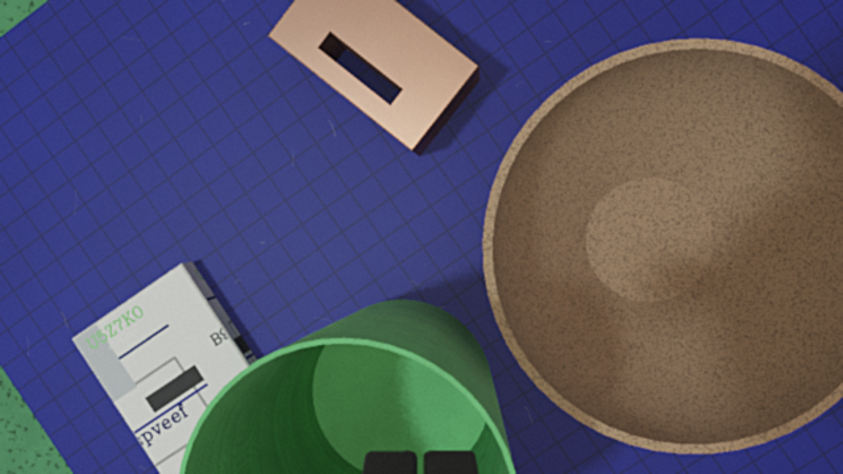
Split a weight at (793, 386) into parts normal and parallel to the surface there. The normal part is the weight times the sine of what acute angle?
16 degrees.
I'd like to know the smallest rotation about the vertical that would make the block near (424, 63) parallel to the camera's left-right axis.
39 degrees.
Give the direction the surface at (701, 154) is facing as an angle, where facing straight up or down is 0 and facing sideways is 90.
47 degrees.
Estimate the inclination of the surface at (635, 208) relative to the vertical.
90 degrees.
